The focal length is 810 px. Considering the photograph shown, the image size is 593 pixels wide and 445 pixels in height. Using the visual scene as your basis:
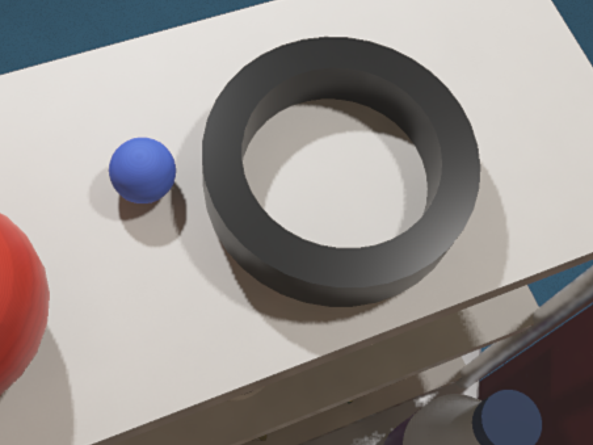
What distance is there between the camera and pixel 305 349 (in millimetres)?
298

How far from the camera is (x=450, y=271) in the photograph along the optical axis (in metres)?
0.32

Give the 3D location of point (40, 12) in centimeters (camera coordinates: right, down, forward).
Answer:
(-51.1, -41.8, 159.3)

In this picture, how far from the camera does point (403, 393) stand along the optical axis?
0.61 meters

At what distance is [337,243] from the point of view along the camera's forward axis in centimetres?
31.5

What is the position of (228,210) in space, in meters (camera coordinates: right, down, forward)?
(-0.024, -0.004, 0.291)

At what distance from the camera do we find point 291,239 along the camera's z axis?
28.8 centimetres

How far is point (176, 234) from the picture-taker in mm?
311

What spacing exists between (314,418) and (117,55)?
35.0 centimetres

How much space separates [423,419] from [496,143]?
205 millimetres

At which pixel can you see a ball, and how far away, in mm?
[142,169], 294 mm

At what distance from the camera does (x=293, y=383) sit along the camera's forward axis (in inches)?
17.76

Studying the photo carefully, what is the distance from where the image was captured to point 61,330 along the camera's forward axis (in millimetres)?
293

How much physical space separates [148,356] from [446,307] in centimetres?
11.3
